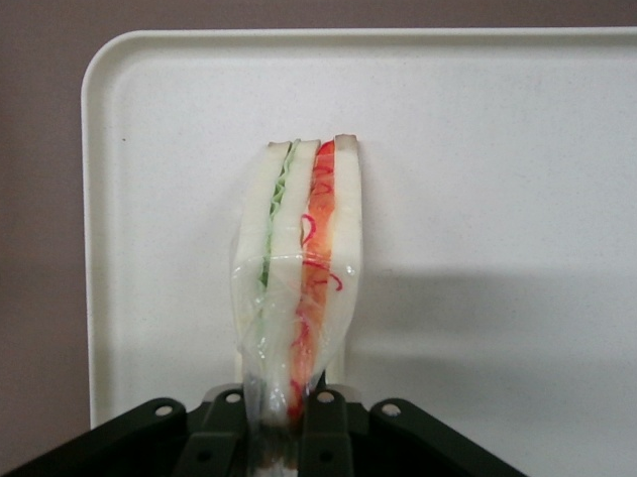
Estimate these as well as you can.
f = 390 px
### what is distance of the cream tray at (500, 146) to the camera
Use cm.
Close to 19.9 cm.

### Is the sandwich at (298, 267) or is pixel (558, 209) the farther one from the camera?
That's pixel (558, 209).

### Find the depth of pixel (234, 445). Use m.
Pixel (234, 445) sits about 0.090 m away.

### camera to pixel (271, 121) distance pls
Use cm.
20.7 cm, roughly.

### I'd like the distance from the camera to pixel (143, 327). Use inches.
Estimated at 8.7 in.

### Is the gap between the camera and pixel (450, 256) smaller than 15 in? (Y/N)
Y

